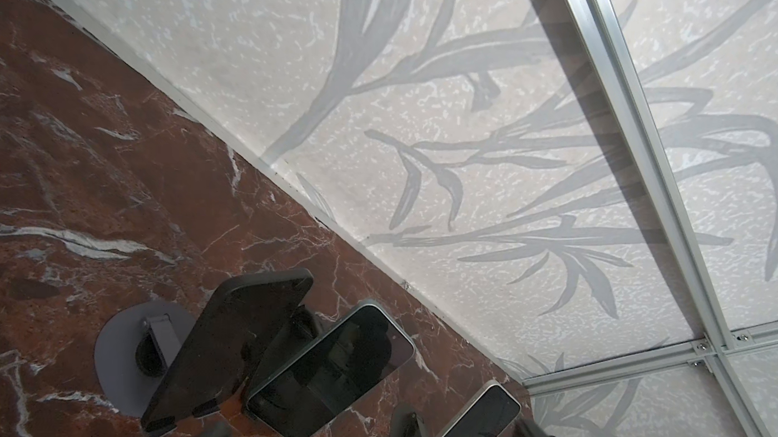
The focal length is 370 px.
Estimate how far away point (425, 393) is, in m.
0.570
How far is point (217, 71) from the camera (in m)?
0.440
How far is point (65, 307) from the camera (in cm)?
27.5
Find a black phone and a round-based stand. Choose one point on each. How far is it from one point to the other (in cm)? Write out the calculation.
Black phone: at (336, 369), depth ≈ 32.6 cm
Round-based stand: at (128, 364), depth ≈ 29.0 cm
Gap across the image ≈ 15.9 cm
Depth gap = 32.6 - 29.0 = 3.6 cm
Distance = √(gap across the image² + depth gap²) = √(15.9² + 3.6²) = 16.3 cm
